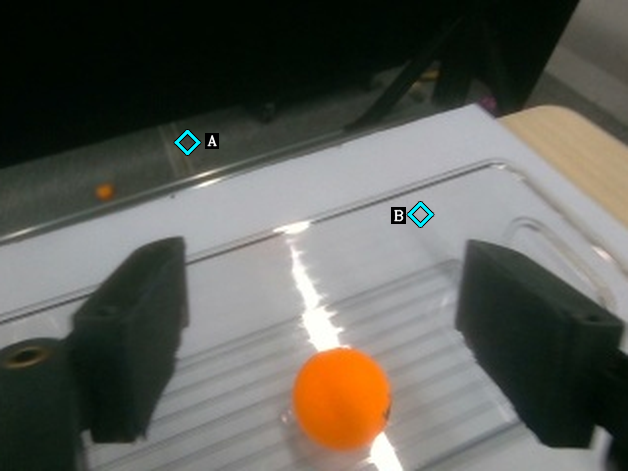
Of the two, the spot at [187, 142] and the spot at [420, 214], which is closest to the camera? spot at [420, 214]
